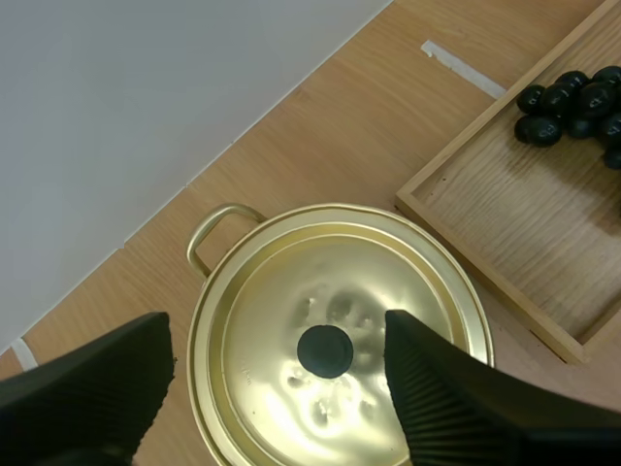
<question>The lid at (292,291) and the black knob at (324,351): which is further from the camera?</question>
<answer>the lid</answer>
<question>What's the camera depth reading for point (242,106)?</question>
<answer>32.5 centimetres</answer>
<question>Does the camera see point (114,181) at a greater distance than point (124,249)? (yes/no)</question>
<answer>no</answer>
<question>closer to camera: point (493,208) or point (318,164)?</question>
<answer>point (493,208)</answer>
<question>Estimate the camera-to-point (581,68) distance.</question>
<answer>29.4 centimetres</answer>
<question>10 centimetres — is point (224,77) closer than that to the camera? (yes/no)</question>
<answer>no</answer>
